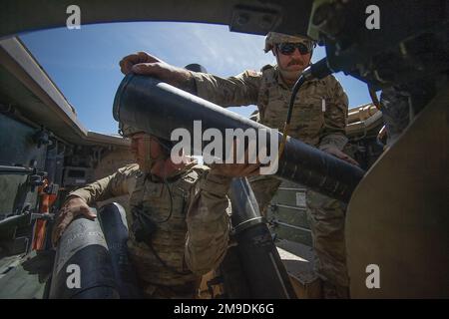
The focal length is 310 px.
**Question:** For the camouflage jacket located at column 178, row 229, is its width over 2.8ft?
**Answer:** no

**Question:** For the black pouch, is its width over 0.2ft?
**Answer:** yes

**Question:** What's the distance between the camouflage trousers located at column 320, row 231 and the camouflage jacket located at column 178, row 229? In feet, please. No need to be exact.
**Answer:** 2ft

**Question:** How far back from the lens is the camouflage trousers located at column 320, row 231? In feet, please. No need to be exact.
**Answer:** 4ft

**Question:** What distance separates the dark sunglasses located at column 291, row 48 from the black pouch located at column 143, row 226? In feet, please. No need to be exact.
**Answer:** 3ft

